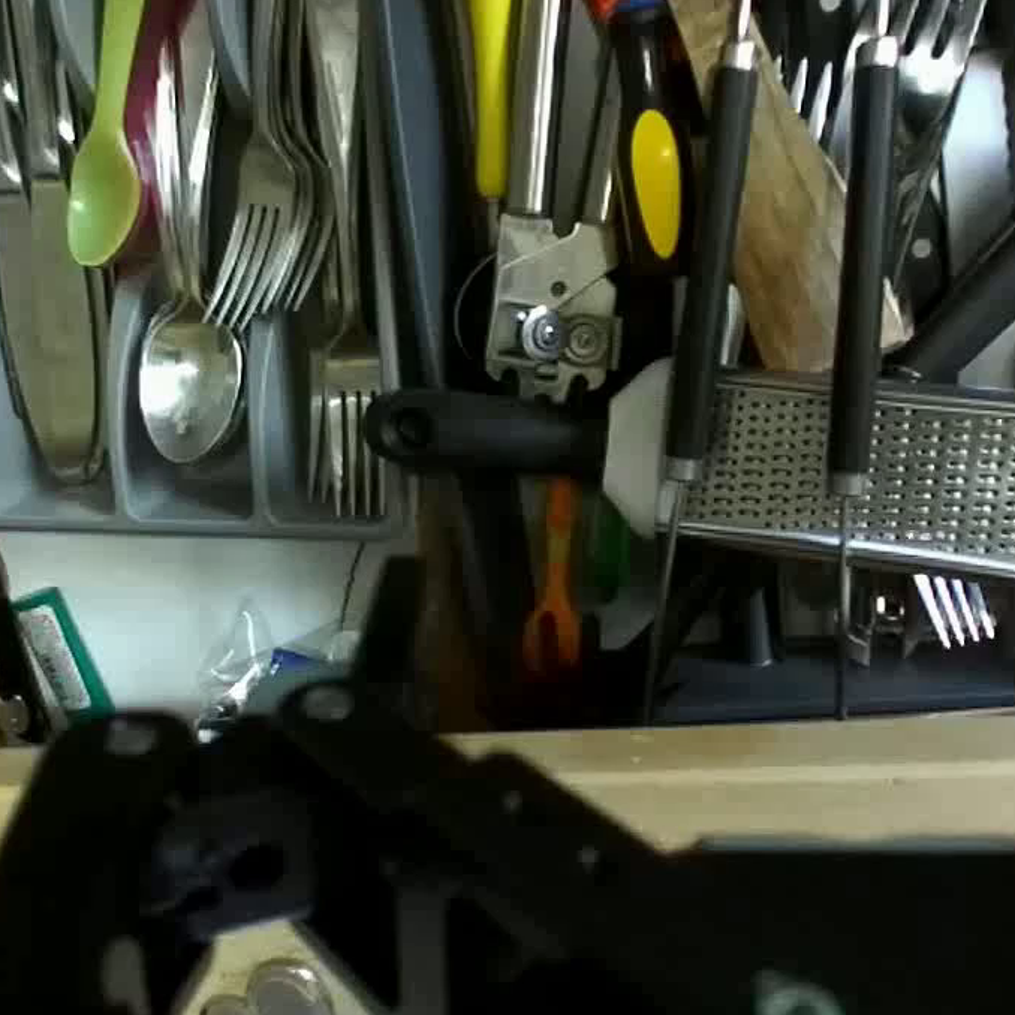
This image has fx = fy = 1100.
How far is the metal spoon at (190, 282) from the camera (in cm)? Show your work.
Physical span ≈ 17.6 cm
Endpoints: (190, 12), (190, 461)
Apparent span = 461 - 12 = 449 px
Distance = focal length · physical span / apparent span = 1100 · 17.6 / 449 = 43.1 cm
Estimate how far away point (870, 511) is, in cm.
38.1
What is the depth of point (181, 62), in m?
0.43
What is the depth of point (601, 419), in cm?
40.8
